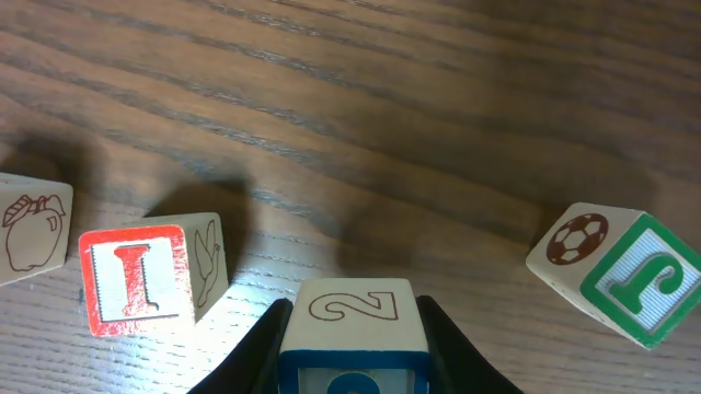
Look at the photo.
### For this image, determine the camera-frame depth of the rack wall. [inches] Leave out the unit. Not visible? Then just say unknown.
unknown

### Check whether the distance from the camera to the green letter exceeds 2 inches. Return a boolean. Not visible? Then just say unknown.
True

